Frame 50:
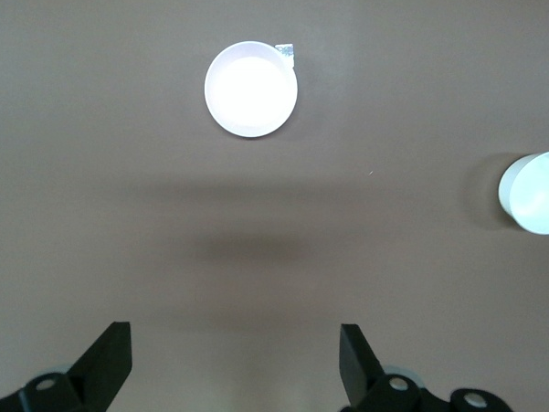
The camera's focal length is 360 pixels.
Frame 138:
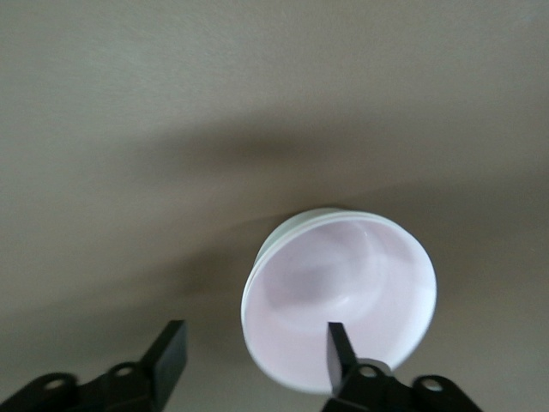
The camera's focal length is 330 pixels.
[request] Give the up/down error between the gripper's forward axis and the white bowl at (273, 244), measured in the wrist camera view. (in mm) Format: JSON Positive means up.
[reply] {"up_mm": 37}
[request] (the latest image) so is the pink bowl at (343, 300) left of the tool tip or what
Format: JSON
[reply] {"value": false}
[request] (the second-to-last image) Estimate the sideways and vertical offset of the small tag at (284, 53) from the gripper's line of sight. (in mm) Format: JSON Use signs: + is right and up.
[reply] {"right_mm": 44, "up_mm": 227}
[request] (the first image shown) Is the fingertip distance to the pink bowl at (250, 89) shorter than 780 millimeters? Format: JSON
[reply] {"value": true}
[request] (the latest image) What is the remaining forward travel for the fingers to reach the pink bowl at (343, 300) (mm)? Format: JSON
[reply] {"value_mm": 91}
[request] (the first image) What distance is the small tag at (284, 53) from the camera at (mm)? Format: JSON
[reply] {"value_mm": 477}
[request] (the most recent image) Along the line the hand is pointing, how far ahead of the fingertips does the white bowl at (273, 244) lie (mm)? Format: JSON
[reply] {"value_mm": 47}
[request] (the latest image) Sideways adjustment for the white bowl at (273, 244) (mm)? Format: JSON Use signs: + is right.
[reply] {"right_mm": 8}
